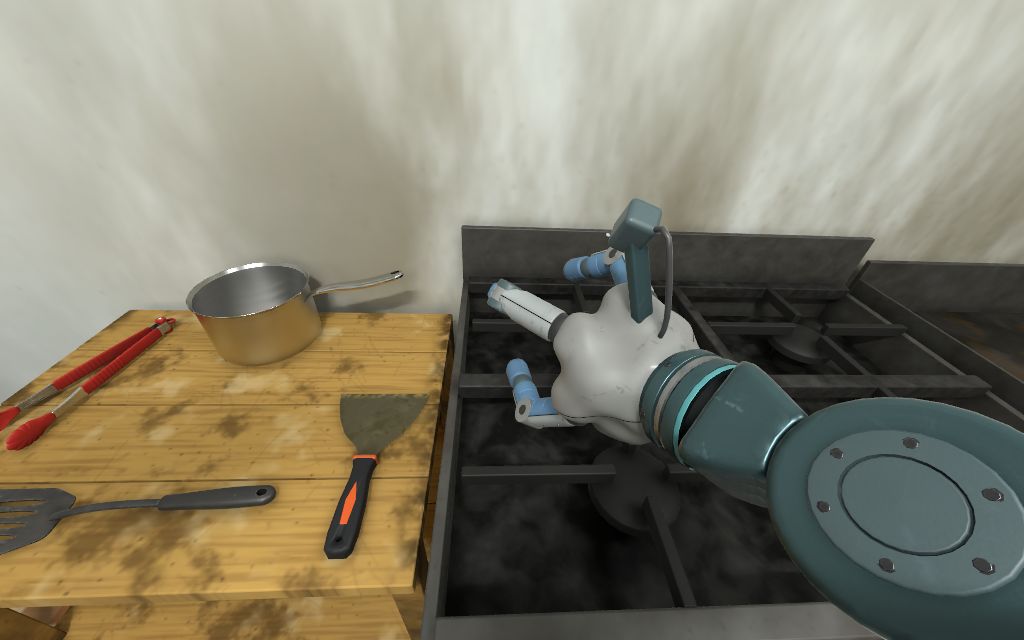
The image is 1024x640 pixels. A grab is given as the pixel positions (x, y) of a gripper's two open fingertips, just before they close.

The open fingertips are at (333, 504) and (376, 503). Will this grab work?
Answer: Yes

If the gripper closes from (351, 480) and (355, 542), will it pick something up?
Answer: No

